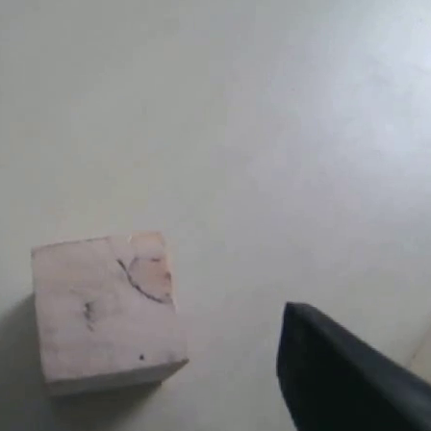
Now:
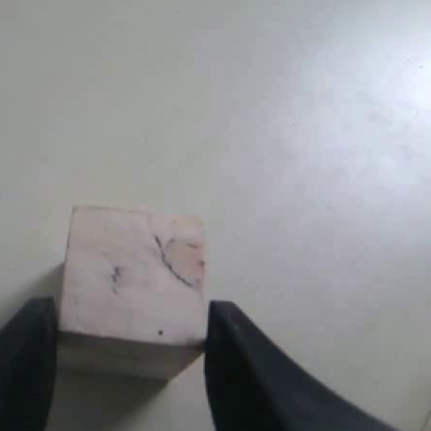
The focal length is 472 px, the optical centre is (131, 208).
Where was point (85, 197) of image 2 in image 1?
[79, 198]
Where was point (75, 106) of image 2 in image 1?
[73, 108]
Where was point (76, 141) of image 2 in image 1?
[72, 144]
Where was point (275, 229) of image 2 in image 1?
[261, 226]
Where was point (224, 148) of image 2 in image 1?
[216, 146]
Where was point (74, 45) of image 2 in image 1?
[73, 46]
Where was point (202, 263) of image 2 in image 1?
[168, 275]
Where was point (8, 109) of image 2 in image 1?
[9, 113]
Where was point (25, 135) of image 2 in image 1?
[25, 138]
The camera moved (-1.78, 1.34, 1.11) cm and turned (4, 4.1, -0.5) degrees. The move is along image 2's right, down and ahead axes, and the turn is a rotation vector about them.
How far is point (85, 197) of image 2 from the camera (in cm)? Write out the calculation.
Match in image 1: (79, 198)
Lens distortion: small
Without the rotation = (79, 198) rotated by (-4, -4.1, 0.5) degrees = (44, 230)
Disparity in x = 44 - 85 = -41 px
Pixels from centre = 44 - 131 = -87 px
Depth = (focal length × move right - pixels from centre × move ahead) / disparity = (472 × (-1.78) - (-87) × 1.11) / (-41) = (-840.16 - (-96.57)) / (-41) = -743.59 / (-41) = 18.1 cm
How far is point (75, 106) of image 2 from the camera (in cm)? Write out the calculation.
Match in image 1: (73, 108)
Lens distortion: small
Without the rotation = (73, 108) rotated by (-4, -4.1, 0.5) degrees = (40, 140)
Disparity in x = 40 - 75 = -35 px
Pixels from centre = 40 - 131 = -91 px
Depth = (focal length × move right - pixels from centre × move ahead) / disparity = (472 × (-1.78) - (-91) × 1.11) / (-35) = (-840.16 - (-101.01)) / (-35) = -739.15 / (-35) = 21.1 cm
